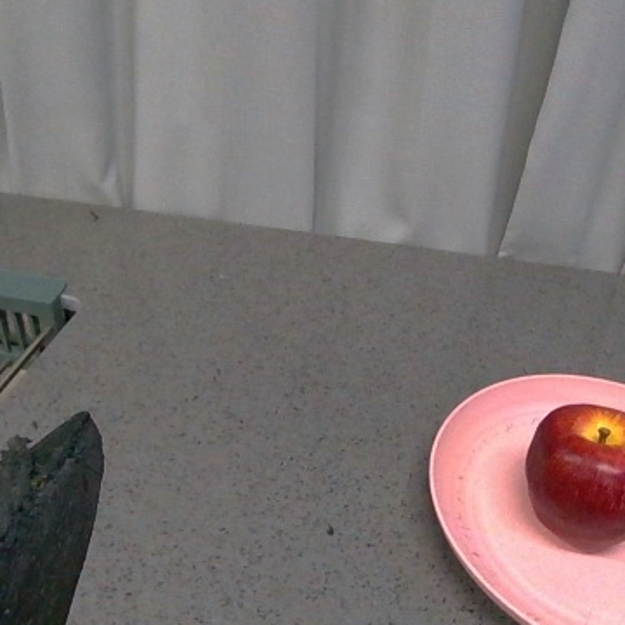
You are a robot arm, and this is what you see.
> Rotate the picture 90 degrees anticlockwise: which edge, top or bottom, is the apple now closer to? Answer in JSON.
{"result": "top"}
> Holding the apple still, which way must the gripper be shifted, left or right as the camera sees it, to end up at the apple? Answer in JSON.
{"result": "right"}
